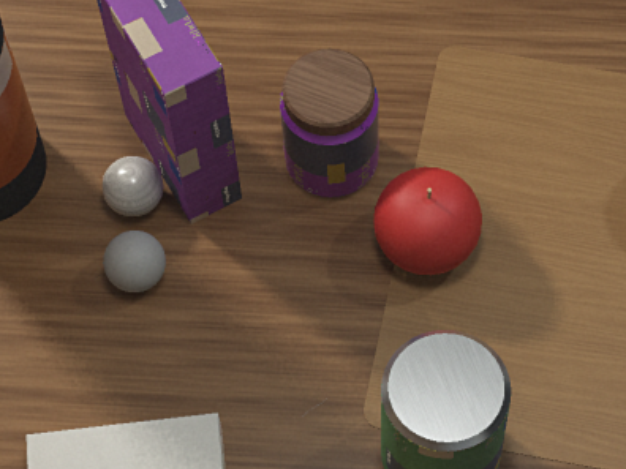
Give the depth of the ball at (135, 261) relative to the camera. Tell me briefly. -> 114.3 cm from the camera.
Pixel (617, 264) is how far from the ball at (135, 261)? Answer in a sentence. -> It's about 31.2 cm.
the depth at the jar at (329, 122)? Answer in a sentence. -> The depth is 111.6 cm.
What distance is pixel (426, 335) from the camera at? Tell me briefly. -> Approximately 103.5 cm.
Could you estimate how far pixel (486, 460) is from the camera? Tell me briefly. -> Looks like 104.4 cm.
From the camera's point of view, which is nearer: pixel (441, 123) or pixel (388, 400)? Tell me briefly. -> Should be pixel (388, 400).
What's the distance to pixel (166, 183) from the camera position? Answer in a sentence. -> The camera is 120.9 cm from pixel (166, 183).
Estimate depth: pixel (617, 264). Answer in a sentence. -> I'd say 117.1 cm.
